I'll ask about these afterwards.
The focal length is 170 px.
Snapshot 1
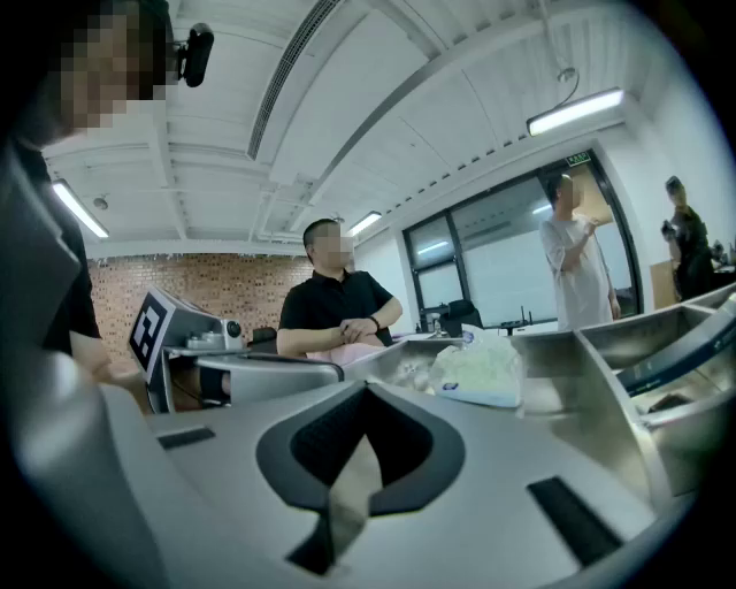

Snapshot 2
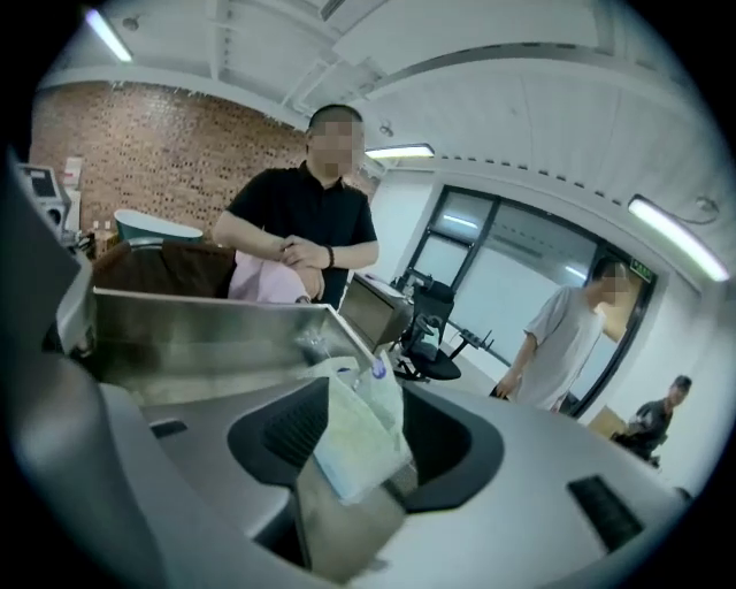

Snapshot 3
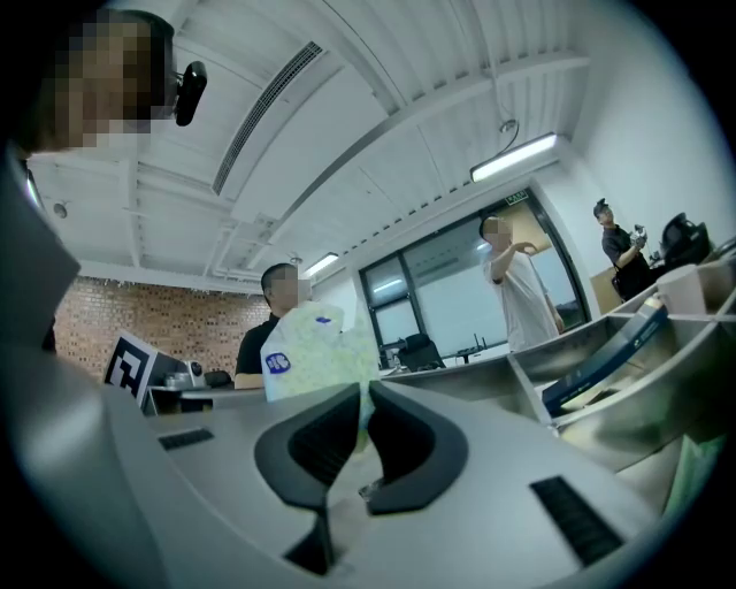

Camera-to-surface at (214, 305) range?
245 cm
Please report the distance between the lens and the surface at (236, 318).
268 cm
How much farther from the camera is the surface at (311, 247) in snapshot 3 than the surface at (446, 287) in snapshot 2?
122 cm
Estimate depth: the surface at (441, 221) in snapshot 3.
264 cm
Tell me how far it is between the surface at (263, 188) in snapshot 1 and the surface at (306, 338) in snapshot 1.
198 cm
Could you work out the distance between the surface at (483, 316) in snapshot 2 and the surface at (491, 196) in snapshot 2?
183 cm
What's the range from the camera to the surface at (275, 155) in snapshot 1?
128 cm
